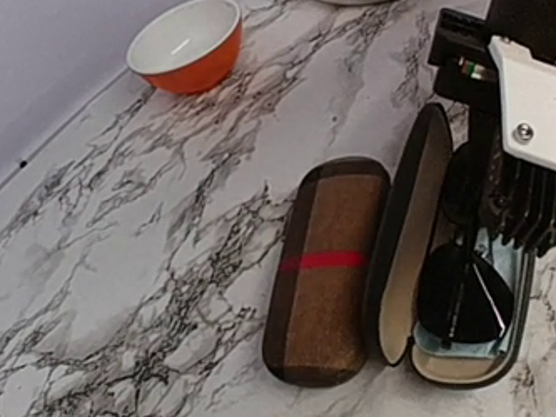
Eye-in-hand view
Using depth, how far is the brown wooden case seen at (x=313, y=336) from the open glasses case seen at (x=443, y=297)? ~7.2 centimeters
